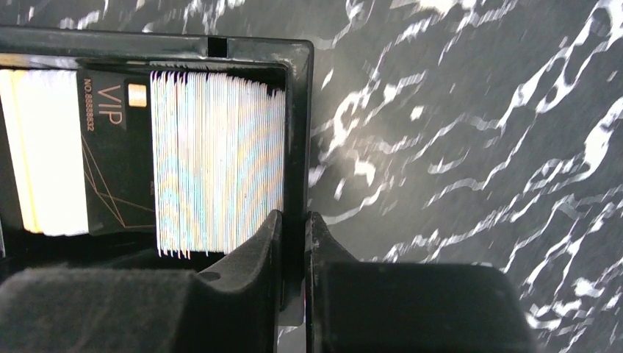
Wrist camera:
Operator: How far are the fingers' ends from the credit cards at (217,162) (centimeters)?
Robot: approximately 4.7 centimeters
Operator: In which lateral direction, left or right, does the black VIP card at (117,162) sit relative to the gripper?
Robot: left
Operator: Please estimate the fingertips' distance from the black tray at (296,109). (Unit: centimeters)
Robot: approximately 5.0 centimeters
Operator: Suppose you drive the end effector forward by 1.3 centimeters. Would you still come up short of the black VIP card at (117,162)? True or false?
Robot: true
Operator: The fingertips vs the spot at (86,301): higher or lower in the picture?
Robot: higher
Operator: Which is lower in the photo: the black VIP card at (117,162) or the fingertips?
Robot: the fingertips
